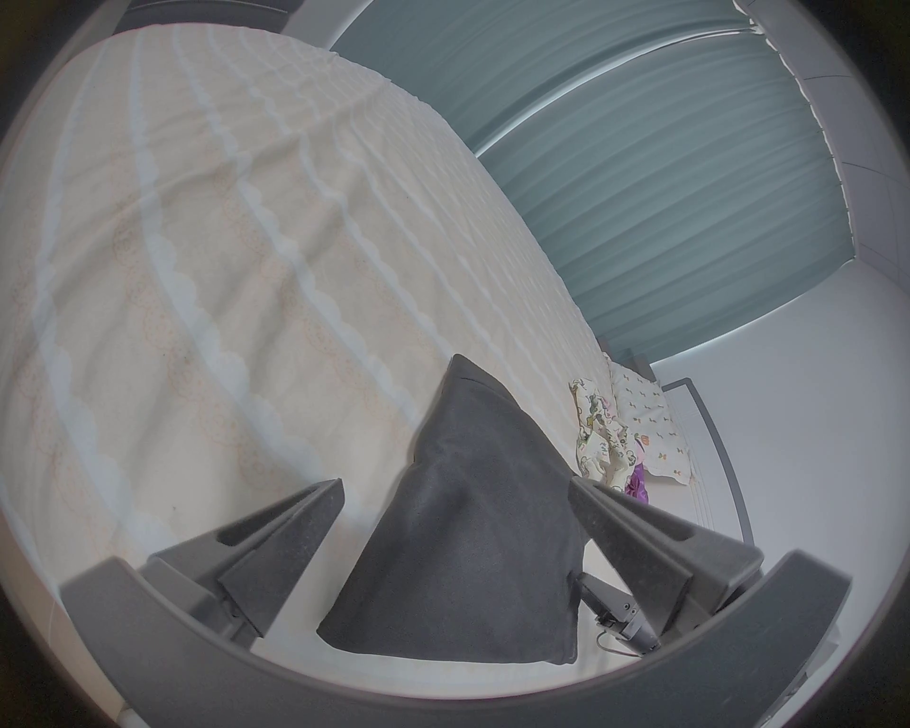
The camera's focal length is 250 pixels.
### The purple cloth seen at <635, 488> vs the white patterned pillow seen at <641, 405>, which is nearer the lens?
the purple cloth

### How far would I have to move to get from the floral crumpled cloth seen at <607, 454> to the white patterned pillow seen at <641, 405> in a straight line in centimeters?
90.5 centimetres

